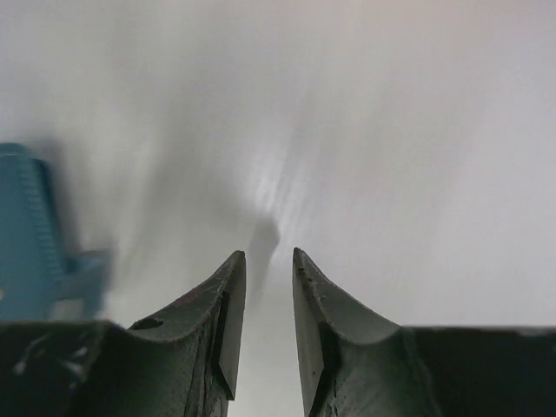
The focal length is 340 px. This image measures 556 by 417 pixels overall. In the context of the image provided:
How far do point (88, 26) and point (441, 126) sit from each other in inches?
6.56

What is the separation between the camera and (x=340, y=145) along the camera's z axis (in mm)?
164

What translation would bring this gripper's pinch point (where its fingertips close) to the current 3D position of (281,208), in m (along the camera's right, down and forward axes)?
(0.006, -0.022, 0.015)

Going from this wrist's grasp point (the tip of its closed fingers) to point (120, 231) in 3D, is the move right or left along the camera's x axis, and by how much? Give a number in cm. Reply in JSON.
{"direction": "left", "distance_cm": 6.5}

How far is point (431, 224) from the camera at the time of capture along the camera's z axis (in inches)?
7.42

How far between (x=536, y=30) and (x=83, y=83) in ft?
0.727

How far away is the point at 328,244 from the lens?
0.175 metres

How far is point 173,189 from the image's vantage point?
5.88 inches

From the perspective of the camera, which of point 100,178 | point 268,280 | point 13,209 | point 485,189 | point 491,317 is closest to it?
point 13,209

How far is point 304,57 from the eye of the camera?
151 millimetres

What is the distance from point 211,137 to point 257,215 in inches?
1.64

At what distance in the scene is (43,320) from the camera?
13.2 cm

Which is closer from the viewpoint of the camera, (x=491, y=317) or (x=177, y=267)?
(x=177, y=267)

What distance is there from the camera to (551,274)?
8.72 inches

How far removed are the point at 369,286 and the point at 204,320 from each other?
0.131 metres

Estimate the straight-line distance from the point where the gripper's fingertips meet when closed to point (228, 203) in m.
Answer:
0.031

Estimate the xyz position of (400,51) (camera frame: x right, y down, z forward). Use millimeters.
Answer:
(59, -76, 161)

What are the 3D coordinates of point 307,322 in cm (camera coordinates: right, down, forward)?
(0.8, 3.0, 9.1)

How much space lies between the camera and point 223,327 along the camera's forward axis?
80mm

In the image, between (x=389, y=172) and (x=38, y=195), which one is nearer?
(x=38, y=195)

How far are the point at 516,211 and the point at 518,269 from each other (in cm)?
4.0

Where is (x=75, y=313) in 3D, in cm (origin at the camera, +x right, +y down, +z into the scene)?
(-8.3, 4.2, 13.8)

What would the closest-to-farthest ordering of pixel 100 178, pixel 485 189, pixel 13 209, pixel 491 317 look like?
pixel 13 209
pixel 100 178
pixel 485 189
pixel 491 317

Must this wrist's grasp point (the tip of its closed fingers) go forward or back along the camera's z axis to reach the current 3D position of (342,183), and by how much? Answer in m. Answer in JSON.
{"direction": "forward", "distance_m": 0.020}

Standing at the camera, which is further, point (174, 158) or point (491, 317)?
point (491, 317)

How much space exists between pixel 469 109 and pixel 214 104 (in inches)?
5.23

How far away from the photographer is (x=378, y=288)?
0.621 ft
